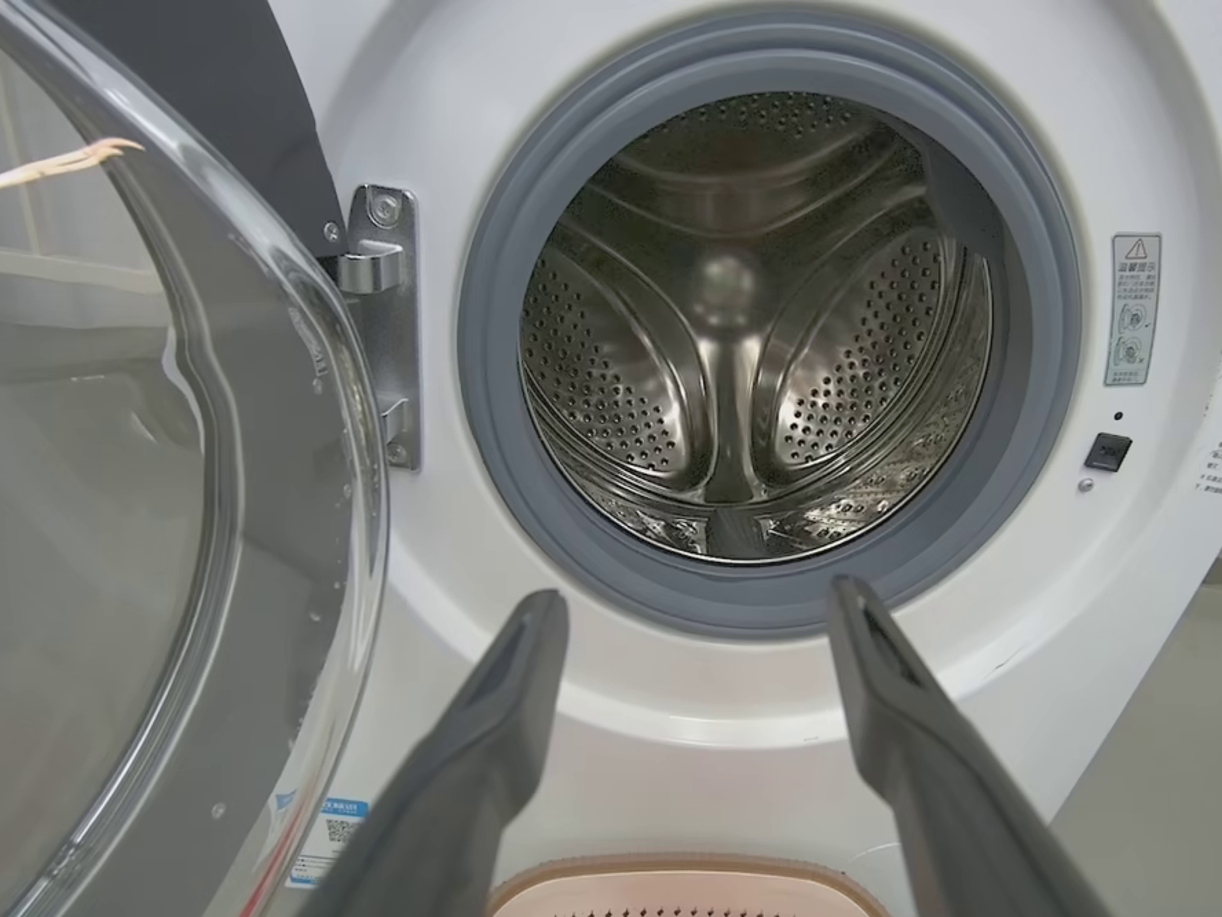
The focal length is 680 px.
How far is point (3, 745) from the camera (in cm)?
16.9
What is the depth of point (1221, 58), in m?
0.278
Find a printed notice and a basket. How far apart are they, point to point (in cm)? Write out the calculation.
Printed notice: at (1134, 245), depth ≈ 32.6 cm
Basket: at (584, 910), depth ≈ 42.6 cm
Gap across the image ≈ 48.4 cm
Depth gap = 42.6 - 32.6 = 10.0 cm
Straight-line distance = sqrt(gap across the image^2 + depth gap^2) = sqrt(48.4^2 + 10.0^2) = 49.4 cm
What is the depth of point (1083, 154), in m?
0.305
